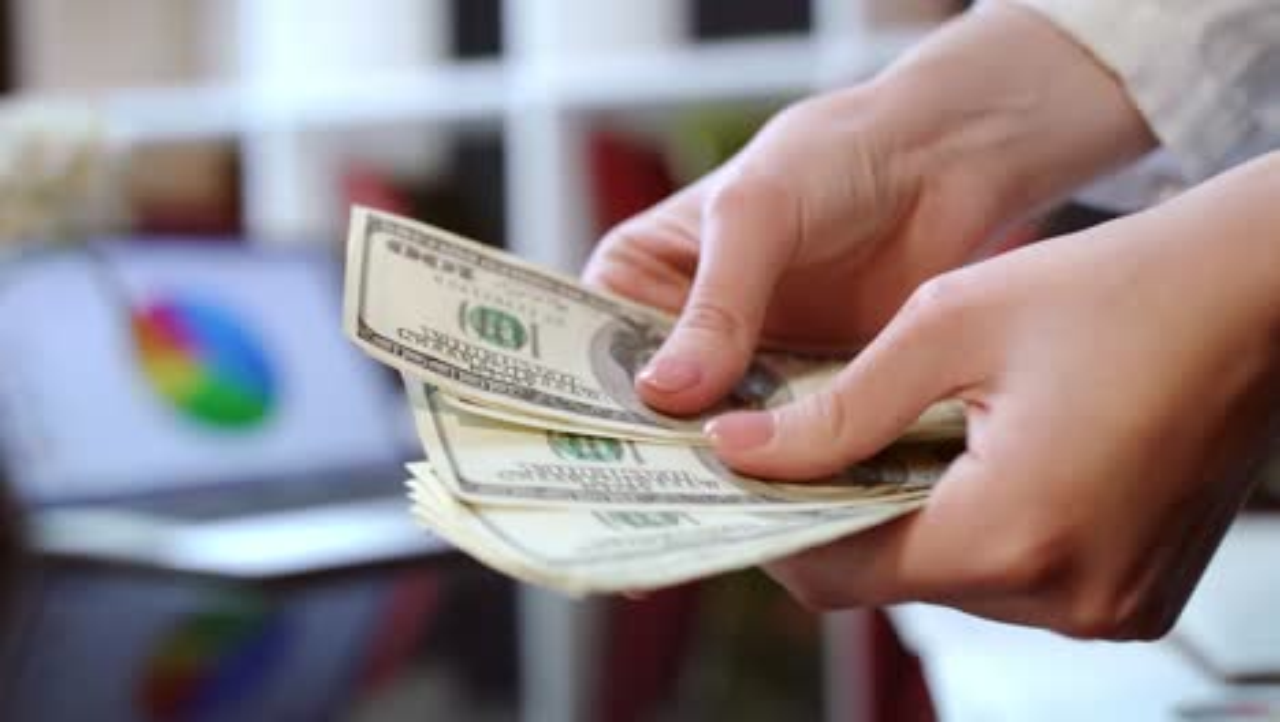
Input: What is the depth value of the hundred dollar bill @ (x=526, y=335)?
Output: Somewhere near 65.0 centimetres.
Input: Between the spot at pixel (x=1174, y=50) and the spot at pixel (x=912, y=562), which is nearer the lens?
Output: I'd say the spot at pixel (x=912, y=562).
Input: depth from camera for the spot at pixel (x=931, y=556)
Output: I'd say 54.5 centimetres.
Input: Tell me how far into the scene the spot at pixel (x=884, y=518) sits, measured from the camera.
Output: Roughly 54.5 centimetres.
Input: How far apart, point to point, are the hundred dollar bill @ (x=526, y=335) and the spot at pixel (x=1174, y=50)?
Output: Looks like 18.9 centimetres.
